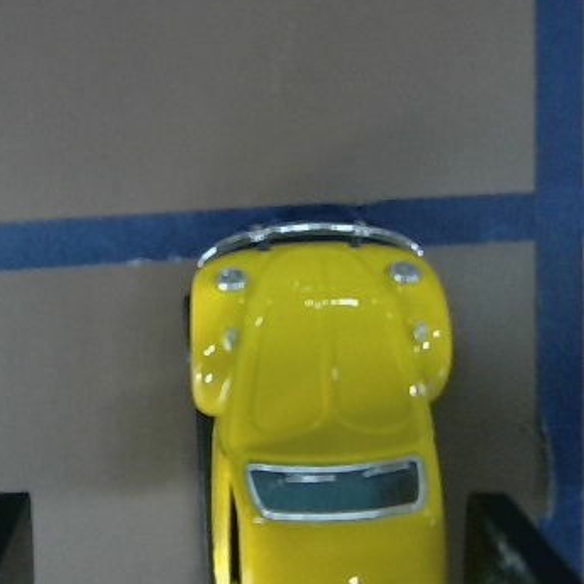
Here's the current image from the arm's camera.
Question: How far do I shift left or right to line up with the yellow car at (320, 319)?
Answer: About 0.5 inches to the right.

